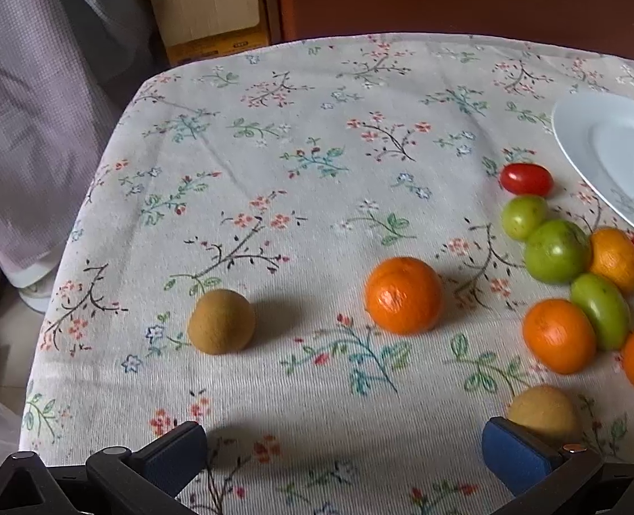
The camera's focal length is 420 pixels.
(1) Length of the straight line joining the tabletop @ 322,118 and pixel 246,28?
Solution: 27.4 cm
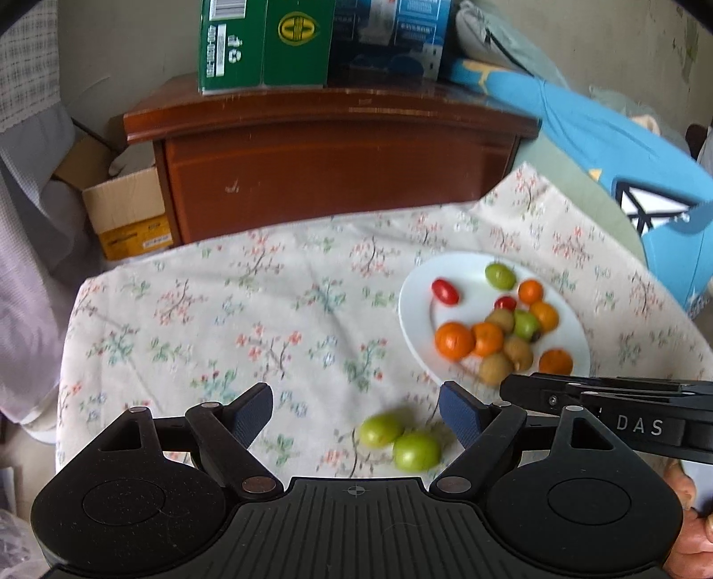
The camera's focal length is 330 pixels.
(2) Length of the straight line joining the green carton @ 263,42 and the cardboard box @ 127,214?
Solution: 31.1 cm
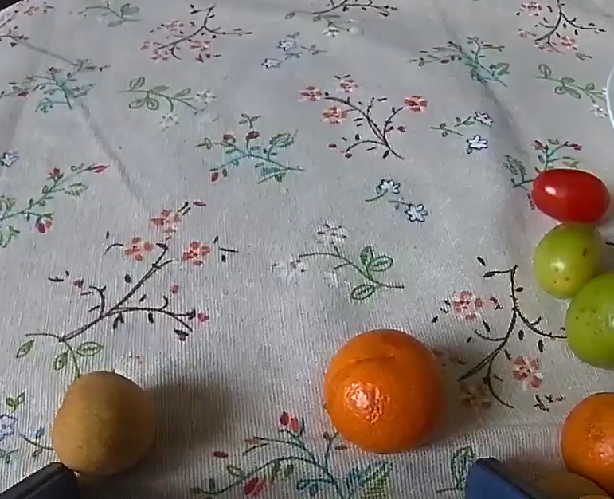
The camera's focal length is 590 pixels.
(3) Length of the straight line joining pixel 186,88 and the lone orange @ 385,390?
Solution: 18.0 cm
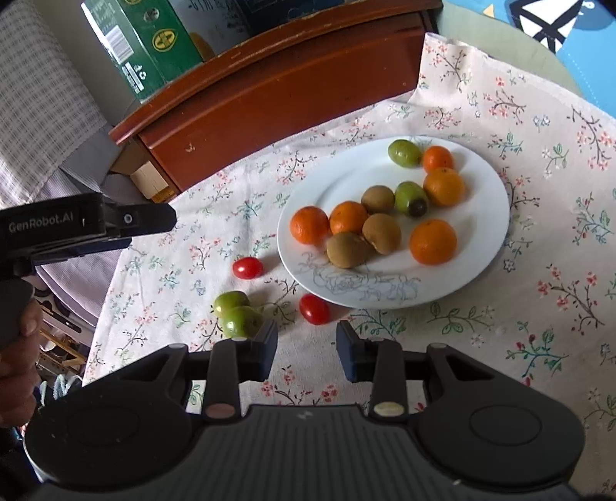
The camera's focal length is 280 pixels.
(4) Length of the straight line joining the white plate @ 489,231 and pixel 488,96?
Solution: 17.6 cm
